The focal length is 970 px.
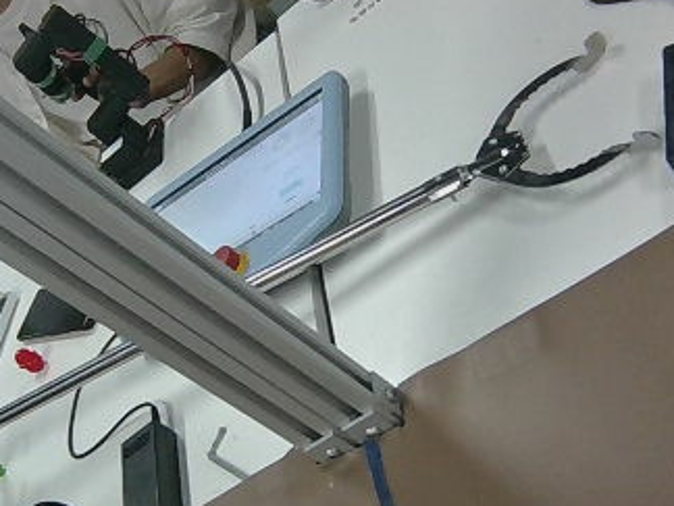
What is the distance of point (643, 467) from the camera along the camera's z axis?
0.484 m

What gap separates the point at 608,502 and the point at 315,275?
419mm

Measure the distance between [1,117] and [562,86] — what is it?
0.494 m

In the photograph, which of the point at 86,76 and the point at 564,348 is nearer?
the point at 564,348

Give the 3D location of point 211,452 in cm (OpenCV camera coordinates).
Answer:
(-10.7, 17.1, 82.0)

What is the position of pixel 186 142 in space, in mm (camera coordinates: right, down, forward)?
(-184, -134, 1168)

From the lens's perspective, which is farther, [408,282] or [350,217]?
[350,217]

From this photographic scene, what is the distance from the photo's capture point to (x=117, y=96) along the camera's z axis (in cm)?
116.2

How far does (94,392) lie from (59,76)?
0.401 meters

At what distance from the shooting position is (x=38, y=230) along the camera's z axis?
457 millimetres

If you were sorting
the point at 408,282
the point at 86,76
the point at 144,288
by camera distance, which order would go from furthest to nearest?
the point at 86,76 → the point at 408,282 → the point at 144,288

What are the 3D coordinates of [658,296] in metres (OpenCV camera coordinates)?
(0.170, 0.023, 0.531)

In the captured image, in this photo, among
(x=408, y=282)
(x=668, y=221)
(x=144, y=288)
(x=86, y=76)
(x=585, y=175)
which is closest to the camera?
(x=144, y=288)

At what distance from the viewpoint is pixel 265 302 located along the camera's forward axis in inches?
21.10

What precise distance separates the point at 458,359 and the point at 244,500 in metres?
0.179

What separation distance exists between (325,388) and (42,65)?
712 mm

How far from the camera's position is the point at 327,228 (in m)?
0.838

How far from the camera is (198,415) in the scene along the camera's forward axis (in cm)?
86.3

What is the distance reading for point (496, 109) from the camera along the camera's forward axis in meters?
0.828

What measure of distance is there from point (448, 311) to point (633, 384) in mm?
235

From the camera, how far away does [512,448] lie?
53.8 cm

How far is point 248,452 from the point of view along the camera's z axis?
0.791 meters

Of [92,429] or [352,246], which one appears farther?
[92,429]
